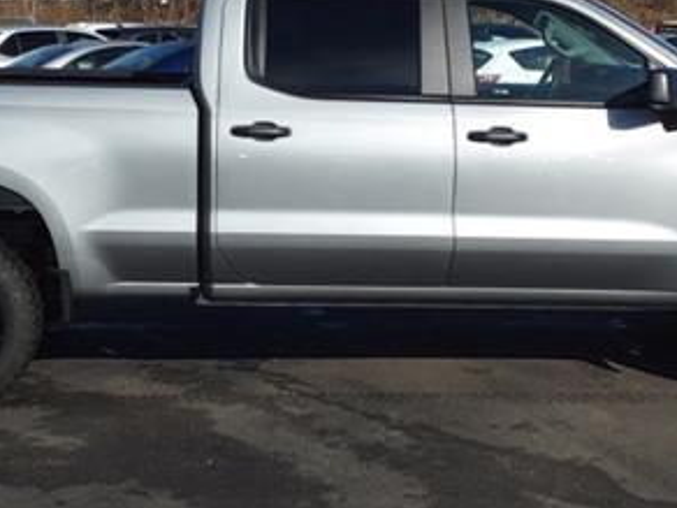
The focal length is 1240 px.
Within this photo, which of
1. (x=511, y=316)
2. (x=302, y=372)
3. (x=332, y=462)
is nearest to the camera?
(x=332, y=462)

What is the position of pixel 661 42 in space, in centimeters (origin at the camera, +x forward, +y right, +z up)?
(558, 146, 95)

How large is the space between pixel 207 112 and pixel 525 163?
4.57ft

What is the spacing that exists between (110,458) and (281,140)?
1504mm

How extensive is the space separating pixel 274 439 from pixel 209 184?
3.69 feet

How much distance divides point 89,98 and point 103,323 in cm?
219

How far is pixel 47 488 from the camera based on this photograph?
15.8 ft

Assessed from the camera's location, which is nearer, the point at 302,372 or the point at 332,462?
the point at 332,462

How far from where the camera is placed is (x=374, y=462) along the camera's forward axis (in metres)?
5.04

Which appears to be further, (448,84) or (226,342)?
(226,342)

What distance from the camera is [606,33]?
5.52 meters

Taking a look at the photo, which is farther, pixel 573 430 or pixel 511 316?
pixel 511 316

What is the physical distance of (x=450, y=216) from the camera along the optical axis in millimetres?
5426

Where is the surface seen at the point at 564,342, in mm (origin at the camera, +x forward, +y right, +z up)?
(6917, 1247, -483)

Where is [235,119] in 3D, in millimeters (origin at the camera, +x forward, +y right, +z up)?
(5350, -446, 582)

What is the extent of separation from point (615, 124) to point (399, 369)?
172cm

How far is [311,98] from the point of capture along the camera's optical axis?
5.39m

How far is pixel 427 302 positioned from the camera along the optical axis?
18.5 ft

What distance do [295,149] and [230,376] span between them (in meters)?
1.40

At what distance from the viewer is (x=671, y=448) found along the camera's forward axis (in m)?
5.20

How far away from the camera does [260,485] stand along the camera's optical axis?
4.82 m

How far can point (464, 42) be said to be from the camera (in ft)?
18.0

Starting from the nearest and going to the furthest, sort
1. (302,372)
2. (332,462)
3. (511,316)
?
(332,462)
(302,372)
(511,316)
